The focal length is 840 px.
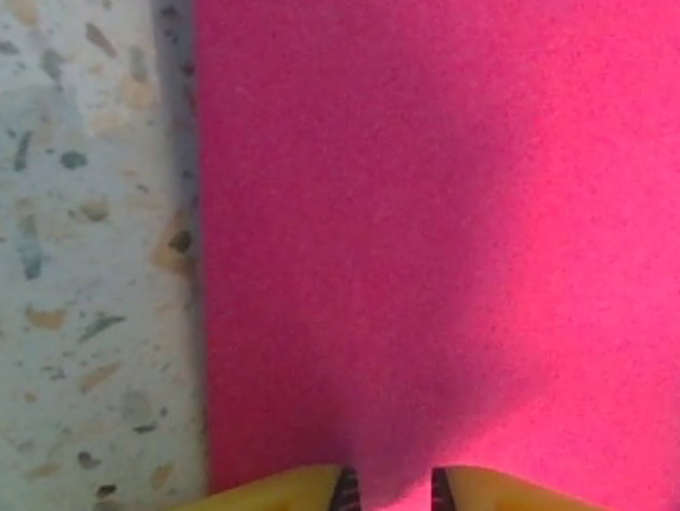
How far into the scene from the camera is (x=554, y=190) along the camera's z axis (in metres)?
0.098

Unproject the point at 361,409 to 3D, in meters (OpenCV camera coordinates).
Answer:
(0.002, 0.017, 0.094)

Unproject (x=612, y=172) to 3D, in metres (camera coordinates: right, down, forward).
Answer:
(0.033, -0.010, 0.101)

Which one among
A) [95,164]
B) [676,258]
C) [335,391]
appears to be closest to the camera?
[95,164]

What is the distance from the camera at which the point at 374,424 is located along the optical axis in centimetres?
9.5

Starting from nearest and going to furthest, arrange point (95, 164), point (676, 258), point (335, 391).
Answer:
point (95, 164) < point (335, 391) < point (676, 258)

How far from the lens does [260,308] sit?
0.266 feet

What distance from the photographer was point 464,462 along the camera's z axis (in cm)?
10.6

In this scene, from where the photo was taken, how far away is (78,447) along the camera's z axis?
0.076 m

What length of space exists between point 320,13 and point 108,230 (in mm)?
26

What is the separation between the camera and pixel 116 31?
0.208 feet

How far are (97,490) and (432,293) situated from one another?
0.131ft

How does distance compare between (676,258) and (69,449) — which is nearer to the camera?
(69,449)

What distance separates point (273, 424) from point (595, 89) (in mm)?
52

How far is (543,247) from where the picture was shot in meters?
0.101

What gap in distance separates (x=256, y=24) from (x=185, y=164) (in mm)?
13

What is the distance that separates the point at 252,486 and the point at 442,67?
0.149 ft

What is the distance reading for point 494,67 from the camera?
8.7cm

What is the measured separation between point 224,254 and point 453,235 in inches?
1.13

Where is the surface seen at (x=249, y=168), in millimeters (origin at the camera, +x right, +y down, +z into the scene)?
(-8, -8, 75)

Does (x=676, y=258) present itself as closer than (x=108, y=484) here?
No

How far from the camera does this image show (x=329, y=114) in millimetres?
78

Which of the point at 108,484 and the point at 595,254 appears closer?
the point at 108,484
